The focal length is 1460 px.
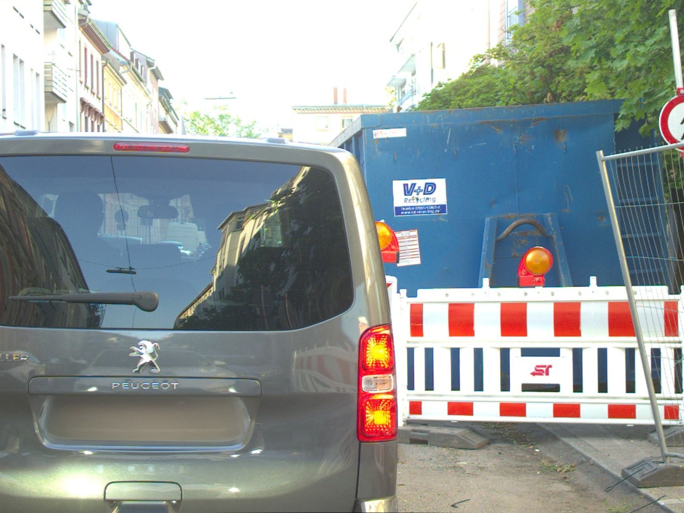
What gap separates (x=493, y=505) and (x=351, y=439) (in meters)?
3.79

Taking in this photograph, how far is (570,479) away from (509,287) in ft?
9.24

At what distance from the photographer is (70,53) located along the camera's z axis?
54224 mm

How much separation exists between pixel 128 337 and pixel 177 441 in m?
0.38

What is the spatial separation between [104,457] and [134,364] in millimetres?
340

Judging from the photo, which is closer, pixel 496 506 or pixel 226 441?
pixel 226 441

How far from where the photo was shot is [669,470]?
8702 millimetres

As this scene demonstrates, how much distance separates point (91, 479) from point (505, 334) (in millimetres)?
6231

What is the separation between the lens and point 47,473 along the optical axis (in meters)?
4.90

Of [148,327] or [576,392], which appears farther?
[576,392]

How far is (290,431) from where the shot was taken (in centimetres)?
500

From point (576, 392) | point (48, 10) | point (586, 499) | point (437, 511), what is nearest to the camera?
point (437, 511)

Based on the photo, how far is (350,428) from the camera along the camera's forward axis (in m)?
5.04

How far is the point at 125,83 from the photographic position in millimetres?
75160

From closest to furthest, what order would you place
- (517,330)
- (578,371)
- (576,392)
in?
1. (517,330)
2. (578,371)
3. (576,392)

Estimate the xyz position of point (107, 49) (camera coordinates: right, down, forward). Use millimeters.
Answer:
(-10754, -9411, 66915)

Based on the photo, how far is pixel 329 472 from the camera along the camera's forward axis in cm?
502

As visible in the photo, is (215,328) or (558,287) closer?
(215,328)

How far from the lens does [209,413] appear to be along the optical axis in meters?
5.00

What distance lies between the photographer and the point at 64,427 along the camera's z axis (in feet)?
16.2

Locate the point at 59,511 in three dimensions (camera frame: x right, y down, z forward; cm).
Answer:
(-94, 85, 488)

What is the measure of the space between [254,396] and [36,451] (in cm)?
75

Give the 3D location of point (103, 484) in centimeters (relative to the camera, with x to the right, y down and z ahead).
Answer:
(-80, 76, 491)
